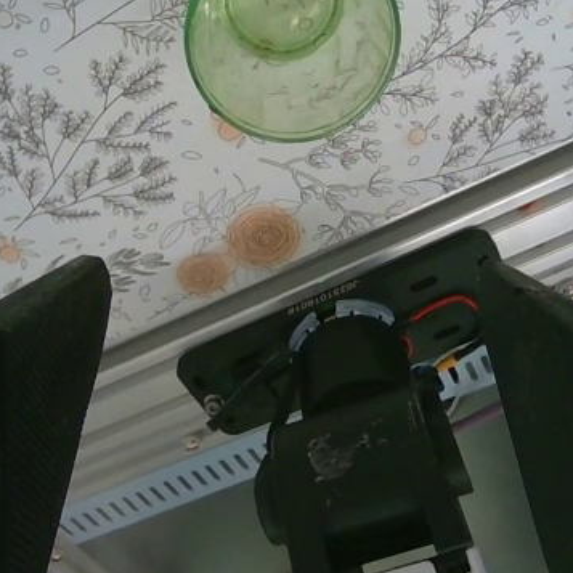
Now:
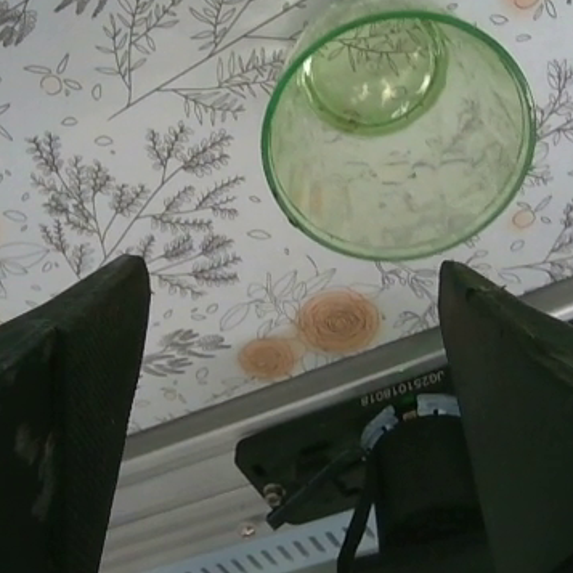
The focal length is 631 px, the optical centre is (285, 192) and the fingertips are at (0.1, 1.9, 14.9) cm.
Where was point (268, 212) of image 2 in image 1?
[199, 134]
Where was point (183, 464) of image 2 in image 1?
[130, 383]
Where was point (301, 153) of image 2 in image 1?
[225, 78]
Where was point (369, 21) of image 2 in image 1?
out of view
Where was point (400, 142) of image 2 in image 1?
[308, 65]
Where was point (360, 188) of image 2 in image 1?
[275, 108]
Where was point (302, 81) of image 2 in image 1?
[223, 12]
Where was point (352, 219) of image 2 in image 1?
[269, 137]
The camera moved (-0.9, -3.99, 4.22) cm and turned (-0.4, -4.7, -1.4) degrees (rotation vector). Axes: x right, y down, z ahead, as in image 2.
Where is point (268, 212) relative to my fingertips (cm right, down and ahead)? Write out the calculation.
In image 1: (199, 134)
Lens distortion: small
With the camera's turn undone = (199, 134) rotated by (0.4, 4.7, 1.4) degrees = (253, 129)
Disparity in y = 129 - 212 = -83 px
Pixels from centre = 129 - 192 = -63 px
Depth = (focal length * move down - pixels from centre * move ahead) / disparity = (631 * (-3.99) - (-63) * 4.22) / (-83) = (-2517.69 - (-265.86)) / (-83) = -2251.83 / (-83) = 27.1 cm
Right of the camera = (x - centre x) * depth / focal length = (268 - 285) * 27.1 / 631 = -0.7 cm
Down from the camera = (y - centre y) * depth / focal length = (212 - 192) * 27.1 / 631 = 0.9 cm
From the fingertips = (right, down, depth) - fingertips = (-0.7, 0.9, 27.1) - (0.1, 1.9, 14.9) = (-0.8, -1.0, 12.2) cm
Between the fingers? no
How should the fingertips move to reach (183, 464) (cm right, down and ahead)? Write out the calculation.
In image 1: (130, 383)
Lens distortion: small
With the camera's turn undone = (130, 383) rotated by (0.4, 4.7, 1.4) degrees = (180, 372)
Disparity in y = 372 - 464 = -92 px
Pixels from centre = 372 - 192 = 180 px
Depth = (focal length * move down - pixels from centre * move ahead) / disparity = (631 * (-3.99) - 180 * 4.22) / (-92) = (-2517.69 - 759.6) / (-92) = -3277.29 / (-92) = 35.6 cm
Right of the camera = (x - centre x) * depth / focal length = (183 - 285) * 35.6 / 631 = -5.8 cm
Down from the camera = (y - centre y) * depth / focal length = (464 - 192) * 35.6 / 631 = 15.3 cm
From the fingertips = (right, down, depth) - fingertips = (-5.8, 15.3, 35.6) - (0.1, 1.9, 14.9) = (-5.9, 13.4, 20.7) cm
Between the fingers? no
